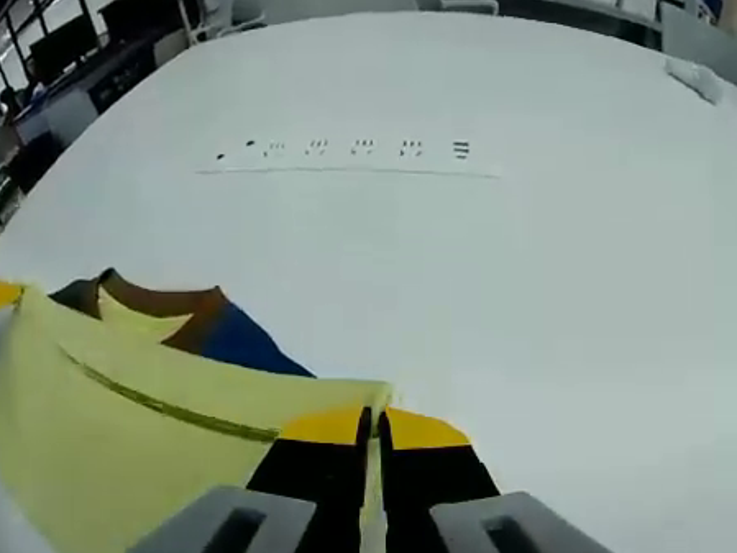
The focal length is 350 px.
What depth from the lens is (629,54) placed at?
43.4 cm

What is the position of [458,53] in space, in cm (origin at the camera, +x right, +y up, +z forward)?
(13.3, 32.0, 41.3)

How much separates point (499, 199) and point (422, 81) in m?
0.22

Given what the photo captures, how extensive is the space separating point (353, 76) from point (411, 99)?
0.11 meters

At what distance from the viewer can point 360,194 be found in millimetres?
248

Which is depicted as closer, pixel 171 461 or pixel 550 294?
pixel 171 461

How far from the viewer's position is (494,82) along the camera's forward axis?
0.34 m

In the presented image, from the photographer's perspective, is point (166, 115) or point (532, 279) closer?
point (532, 279)

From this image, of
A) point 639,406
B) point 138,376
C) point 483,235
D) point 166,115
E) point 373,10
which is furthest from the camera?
point 373,10

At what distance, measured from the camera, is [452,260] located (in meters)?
0.20

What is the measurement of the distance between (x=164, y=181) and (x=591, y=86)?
532 mm

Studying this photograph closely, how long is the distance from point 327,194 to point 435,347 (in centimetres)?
14.1

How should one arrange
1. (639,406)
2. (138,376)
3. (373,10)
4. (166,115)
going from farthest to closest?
1. (373,10)
2. (166,115)
3. (138,376)
4. (639,406)

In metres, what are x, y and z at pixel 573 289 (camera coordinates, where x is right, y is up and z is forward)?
(0.122, -0.010, 0.181)

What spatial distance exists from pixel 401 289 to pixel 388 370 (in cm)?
4.9

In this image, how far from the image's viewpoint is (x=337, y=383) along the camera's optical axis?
0.15m

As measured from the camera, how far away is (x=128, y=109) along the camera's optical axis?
48.4cm

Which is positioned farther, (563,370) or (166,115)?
(166,115)

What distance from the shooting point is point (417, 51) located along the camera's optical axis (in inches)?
16.71

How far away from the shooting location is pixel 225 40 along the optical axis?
671 mm

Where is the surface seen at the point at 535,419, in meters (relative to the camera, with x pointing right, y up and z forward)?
(0.081, -0.071, 0.144)

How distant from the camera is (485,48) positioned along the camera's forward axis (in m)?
0.42

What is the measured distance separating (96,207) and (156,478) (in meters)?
0.31
